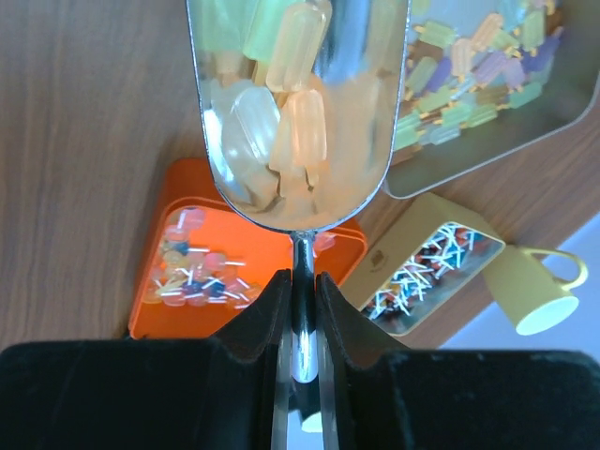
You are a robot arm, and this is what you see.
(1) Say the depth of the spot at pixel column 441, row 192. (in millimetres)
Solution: 408 mm
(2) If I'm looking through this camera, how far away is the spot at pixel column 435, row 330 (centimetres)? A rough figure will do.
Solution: 65 cm
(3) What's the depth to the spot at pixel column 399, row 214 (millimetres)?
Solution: 414 mm
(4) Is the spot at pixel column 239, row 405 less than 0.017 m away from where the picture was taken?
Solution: nope
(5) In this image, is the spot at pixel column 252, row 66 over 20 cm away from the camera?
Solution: nope
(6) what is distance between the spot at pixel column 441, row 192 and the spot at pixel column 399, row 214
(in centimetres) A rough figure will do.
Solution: 5 cm
